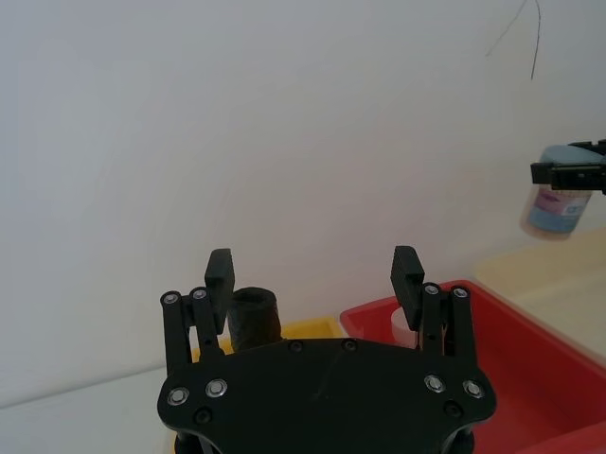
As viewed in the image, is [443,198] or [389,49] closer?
[389,49]

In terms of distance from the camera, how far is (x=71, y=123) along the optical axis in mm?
403

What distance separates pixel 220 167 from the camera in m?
0.466

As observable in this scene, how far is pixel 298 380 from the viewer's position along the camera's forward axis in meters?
0.104

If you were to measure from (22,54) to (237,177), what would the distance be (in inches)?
9.86

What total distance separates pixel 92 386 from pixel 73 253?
194 mm

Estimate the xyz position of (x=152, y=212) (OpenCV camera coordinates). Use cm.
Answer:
(-18.2, -2.0, 45.4)

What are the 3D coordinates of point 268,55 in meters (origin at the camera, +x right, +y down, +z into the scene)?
(-0.040, -0.204, 0.437)

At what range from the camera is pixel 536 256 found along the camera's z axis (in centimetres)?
55.9

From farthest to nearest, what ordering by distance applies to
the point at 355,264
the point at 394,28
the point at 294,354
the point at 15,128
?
the point at 355,264, the point at 394,28, the point at 15,128, the point at 294,354

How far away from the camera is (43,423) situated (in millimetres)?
452

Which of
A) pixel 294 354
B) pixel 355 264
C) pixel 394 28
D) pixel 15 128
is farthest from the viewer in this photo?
pixel 355 264

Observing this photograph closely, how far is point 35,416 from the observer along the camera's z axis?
461 millimetres

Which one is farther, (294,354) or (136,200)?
(136,200)

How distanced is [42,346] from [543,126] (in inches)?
31.09

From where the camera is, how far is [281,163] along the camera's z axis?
48.9cm

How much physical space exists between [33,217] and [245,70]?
29.3cm

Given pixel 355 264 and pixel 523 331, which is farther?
pixel 355 264

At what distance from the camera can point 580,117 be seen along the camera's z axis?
61.0 centimetres

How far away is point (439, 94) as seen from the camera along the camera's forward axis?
53.5cm

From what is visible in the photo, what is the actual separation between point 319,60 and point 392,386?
0.435m

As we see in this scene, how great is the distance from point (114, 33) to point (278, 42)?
177mm

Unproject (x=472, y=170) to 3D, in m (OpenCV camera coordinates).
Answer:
(0.270, -0.091, 0.586)
